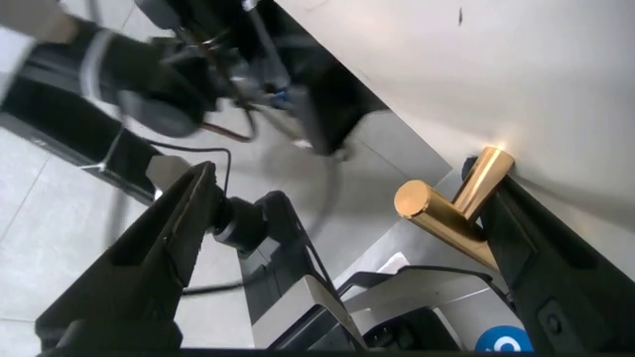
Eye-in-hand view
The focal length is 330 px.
Prompt: How far away does the point at (275,212) sit from the point where this was shot? A rough figure will do.
Response: 575mm

Prompt: The point at (120,22) is how far from the camera? A rough figure will do.
Response: 492mm

Prompt: Of the two, the point at (267,264) and the point at (284,137), which one is farther back?
Response: the point at (284,137)

Prompt: Let me know the depth of the point at (446,274). A rough figure will do.
Response: 576mm

Prompt: In this picture, how far from the camera is the point at (241,225)? A rough figure will do.
Response: 525mm

Prompt: So how far away from us is the point at (266,266) in this picture? A rough figure will do.
Response: 521mm

